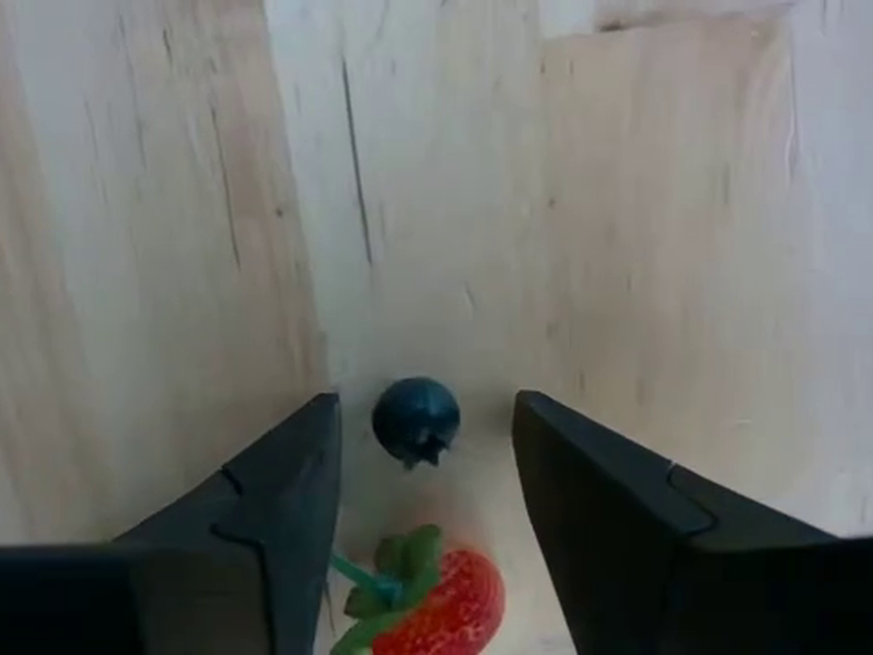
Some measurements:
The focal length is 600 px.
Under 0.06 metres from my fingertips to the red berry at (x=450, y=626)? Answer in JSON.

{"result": true}

